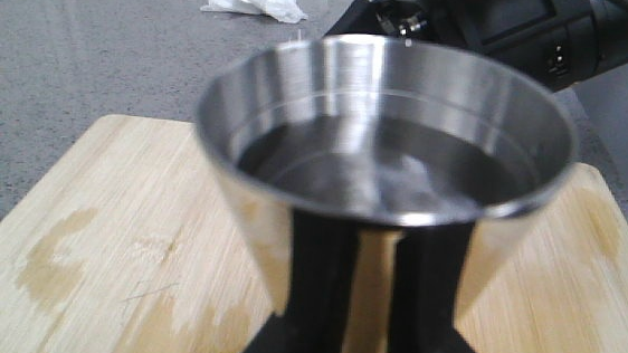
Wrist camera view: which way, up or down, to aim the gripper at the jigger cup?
up
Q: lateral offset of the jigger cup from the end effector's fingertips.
right: 0.5 centimeters
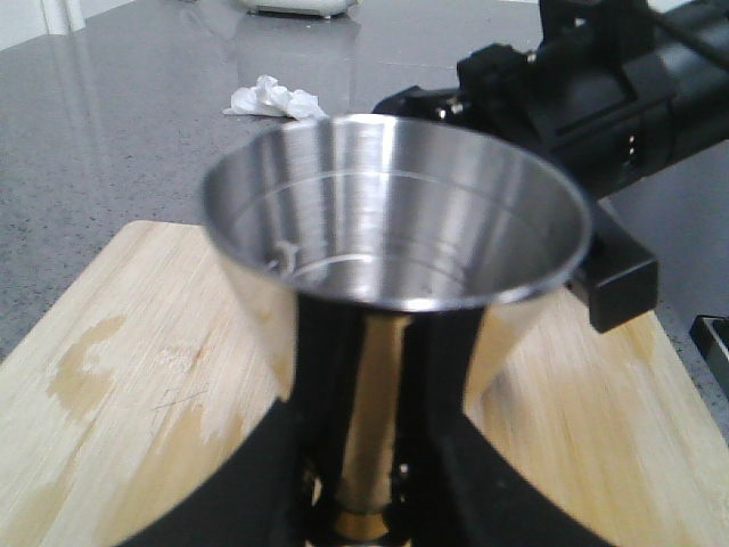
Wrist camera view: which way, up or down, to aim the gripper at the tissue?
up
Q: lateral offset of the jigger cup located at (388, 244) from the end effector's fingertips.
right: 0.4 centimeters
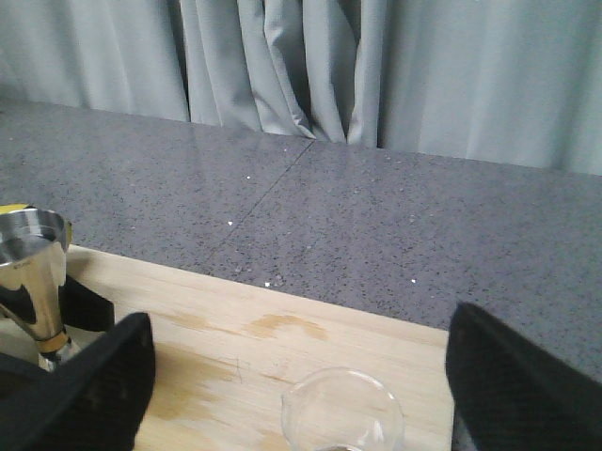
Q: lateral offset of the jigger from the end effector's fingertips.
left: 12.4 centimeters
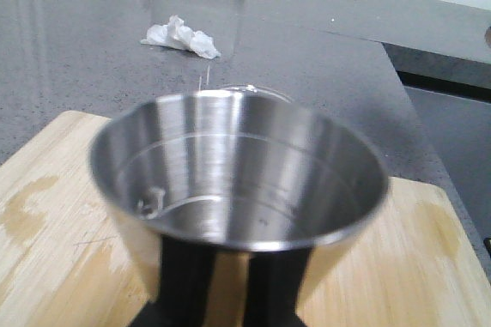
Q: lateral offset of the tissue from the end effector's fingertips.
left: 4.3 centimeters
